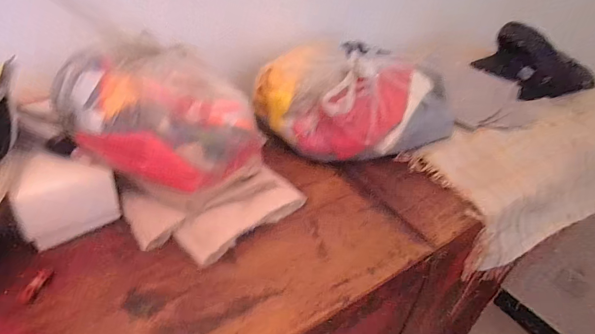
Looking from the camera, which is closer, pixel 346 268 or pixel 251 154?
pixel 346 268

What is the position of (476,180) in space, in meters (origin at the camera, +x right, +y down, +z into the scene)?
(0.289, 0.021, 0.532)

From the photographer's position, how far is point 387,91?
53.5cm

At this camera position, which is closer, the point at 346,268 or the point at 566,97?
the point at 346,268

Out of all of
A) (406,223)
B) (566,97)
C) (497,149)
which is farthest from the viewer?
(566,97)

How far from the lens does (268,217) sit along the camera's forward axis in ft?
1.450

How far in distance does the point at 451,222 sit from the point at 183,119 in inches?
14.93

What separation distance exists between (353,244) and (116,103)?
323mm

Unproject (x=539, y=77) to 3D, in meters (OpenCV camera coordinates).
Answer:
(0.491, -0.182, 0.672)

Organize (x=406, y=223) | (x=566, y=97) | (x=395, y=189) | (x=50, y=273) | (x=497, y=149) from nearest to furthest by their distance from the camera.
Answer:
(x=50, y=273), (x=406, y=223), (x=395, y=189), (x=497, y=149), (x=566, y=97)

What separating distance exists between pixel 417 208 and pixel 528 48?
18.54 inches

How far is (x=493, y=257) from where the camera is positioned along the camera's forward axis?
536 millimetres

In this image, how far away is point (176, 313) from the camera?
1.130 feet

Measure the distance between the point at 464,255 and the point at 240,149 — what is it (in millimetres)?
376

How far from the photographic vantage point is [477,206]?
493 millimetres

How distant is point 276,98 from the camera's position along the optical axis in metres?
0.550

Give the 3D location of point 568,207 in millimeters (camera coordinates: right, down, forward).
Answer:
(494, 75, 602)

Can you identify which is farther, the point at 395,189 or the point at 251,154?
the point at 395,189

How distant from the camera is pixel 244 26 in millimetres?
681

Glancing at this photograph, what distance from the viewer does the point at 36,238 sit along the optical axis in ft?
1.223

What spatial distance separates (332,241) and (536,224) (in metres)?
0.399

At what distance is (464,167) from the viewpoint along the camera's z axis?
54.8 centimetres

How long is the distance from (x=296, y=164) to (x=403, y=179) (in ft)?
0.584
